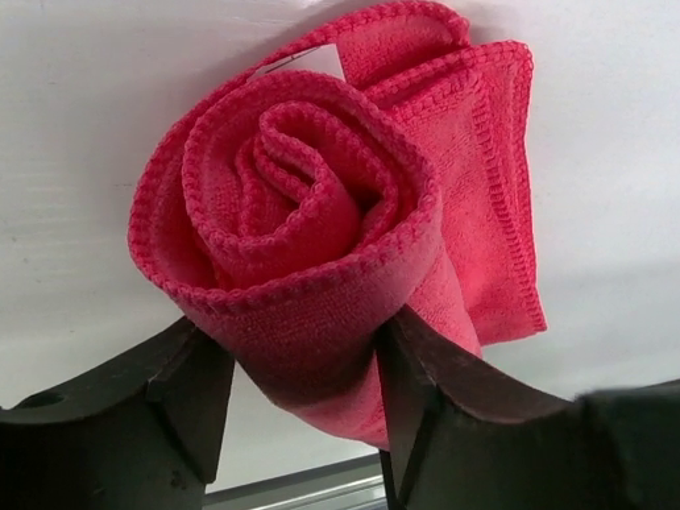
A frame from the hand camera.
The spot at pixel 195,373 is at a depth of 102 mm.
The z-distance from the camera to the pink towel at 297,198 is 106 mm.
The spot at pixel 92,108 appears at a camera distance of 123 mm.
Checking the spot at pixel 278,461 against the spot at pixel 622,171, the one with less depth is the spot at pixel 622,171.
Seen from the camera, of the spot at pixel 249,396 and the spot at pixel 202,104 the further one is the spot at pixel 249,396.
